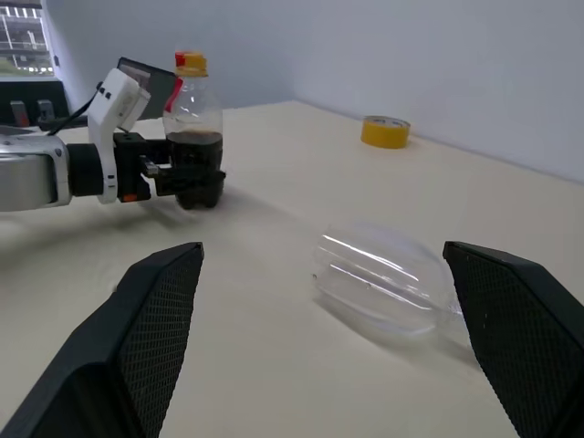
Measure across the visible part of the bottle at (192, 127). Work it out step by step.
Actual size: about 15.8 cm
Opposite edges: (190, 52), (195, 207)
Size in the image = sqrt((195 - 190)^2 + (207 - 52)^2) = 155 px
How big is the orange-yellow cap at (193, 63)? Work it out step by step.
Actual size: about 3.0 cm
Opposite edges: (176, 63), (206, 63)
Size in the image = 206 - 176 = 30 px
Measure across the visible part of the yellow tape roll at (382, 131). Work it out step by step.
Actual size: about 8.0 cm
Opposite edges: (362, 128), (407, 136)
Size in the image = sqrt((407 - 362)^2 + (136 - 128)^2) = 46 px
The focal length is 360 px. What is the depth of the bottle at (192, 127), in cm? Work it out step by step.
Depth = focal length * actual size / size in the image = 360 * 15.8 / 155 = 36.7 cm
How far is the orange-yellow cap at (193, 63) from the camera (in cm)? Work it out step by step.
Depth = focal length * actual size / size in the image = 360 * 3.0 / 30 = 36.0 cm
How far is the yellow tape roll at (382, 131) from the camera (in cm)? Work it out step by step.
Depth = focal length * actual size / size in the image = 360 * 8.0 / 46 = 62.6 cm
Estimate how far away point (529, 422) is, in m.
0.067
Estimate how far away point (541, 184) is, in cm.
54.2
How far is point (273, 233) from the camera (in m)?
0.374
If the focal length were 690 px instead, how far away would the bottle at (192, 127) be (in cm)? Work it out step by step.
Depth = focal length * actual size / size in the image = 690 * 15.8 / 155 = 70.3 cm
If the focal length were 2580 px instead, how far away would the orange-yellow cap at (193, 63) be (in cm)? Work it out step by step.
Depth = focal length * actual size / size in the image = 2580 * 3.0 / 30 = 258.0 cm
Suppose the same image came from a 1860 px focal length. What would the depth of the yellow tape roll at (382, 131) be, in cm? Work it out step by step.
Depth = focal length * actual size / size in the image = 1860 * 8.0 / 46 = 323.5 cm
